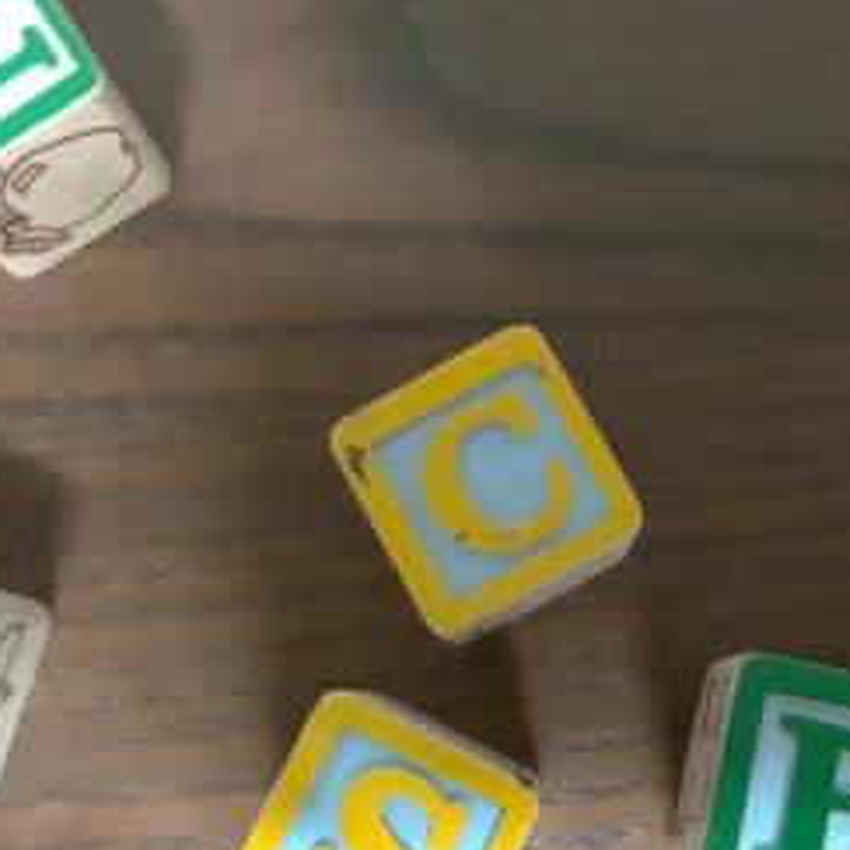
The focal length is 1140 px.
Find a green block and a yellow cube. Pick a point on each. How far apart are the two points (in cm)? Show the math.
Green block: at (830, 757), depth ≈ 13.6 cm
Yellow cube: at (473, 456), depth ≈ 14.1 cm
Gap across the image ≈ 5.7 cm
Depth gap = 14.1 - 13.6 = 0.5 cm
Straight-line distance = √(gap across the image² + depth gap²) = √(5.7² + 0.5²) = 5.7 cm
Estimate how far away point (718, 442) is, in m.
0.171
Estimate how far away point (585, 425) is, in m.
0.141
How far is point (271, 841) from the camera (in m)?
0.136
